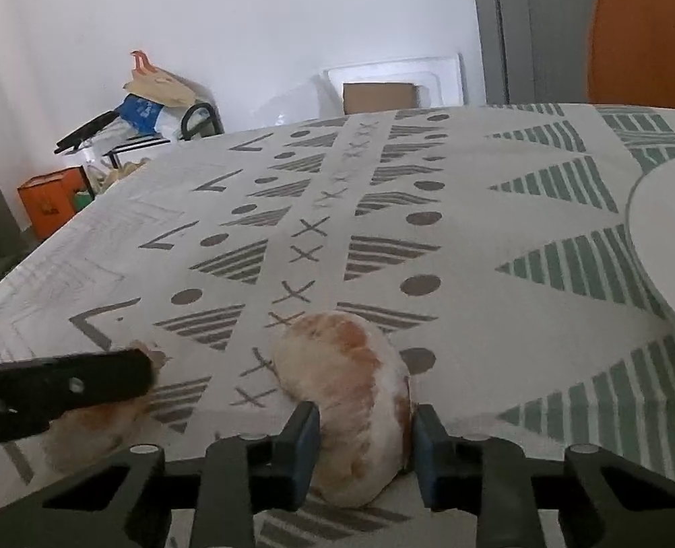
The tablecloth located at (422, 174) lies at roughly 0.322 meters from the camera.
In camera coordinates, the spot at (471, 196) has a depth of 0.286 meters.
The z-distance from the camera to the spot at (222, 86) is 1.784 meters.
The distance between the lens and the spot at (251, 181) is 0.384 meters.
The scene depth at the spot at (279, 8) is 1.554 meters.
Relative to the camera, the spot at (10, 14) sits at a depth of 1.794 meters.
